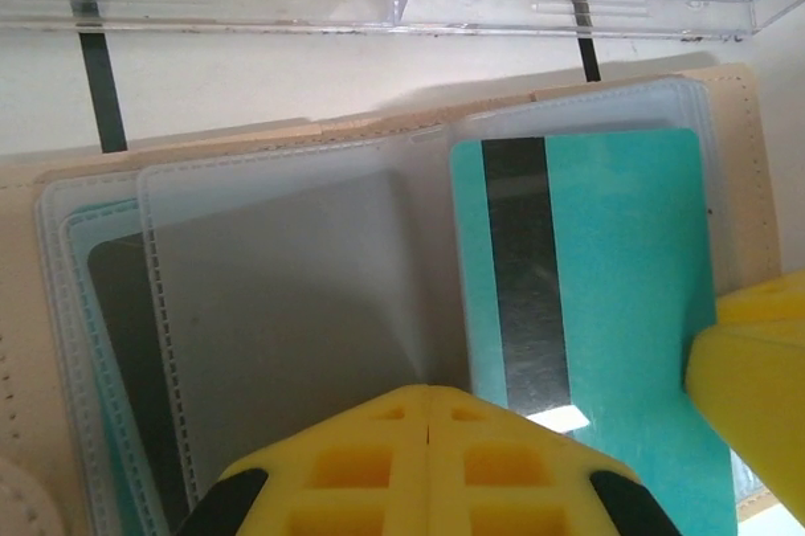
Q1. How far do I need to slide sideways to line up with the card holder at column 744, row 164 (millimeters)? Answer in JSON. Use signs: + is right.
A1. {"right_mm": 78}

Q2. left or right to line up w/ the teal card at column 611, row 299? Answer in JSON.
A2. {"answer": "right"}

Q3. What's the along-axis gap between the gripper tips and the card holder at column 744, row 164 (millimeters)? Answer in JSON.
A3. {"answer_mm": 53}

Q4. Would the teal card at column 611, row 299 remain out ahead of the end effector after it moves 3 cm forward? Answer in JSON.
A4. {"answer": false}

